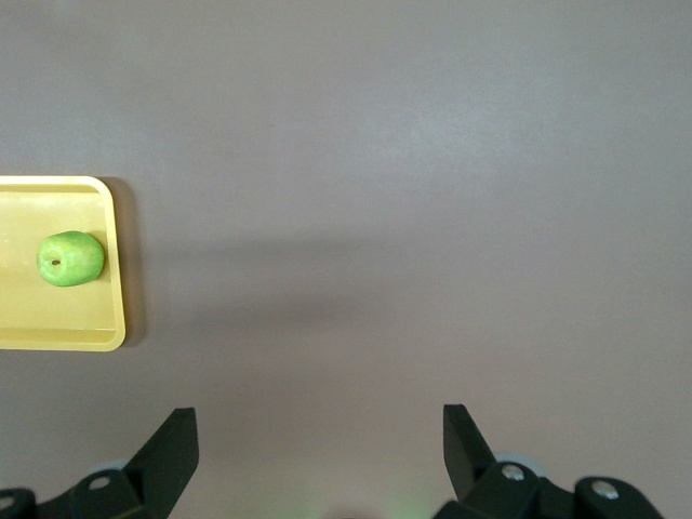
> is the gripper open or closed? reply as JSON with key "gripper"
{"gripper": "open"}
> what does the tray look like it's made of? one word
Plastic
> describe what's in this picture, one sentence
A yellow tray holding a green apple sits at the left edge of a plain grey surface, with two black gripper fingers showing at the bottom.
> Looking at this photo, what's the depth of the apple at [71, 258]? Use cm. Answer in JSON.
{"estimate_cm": 56.6}
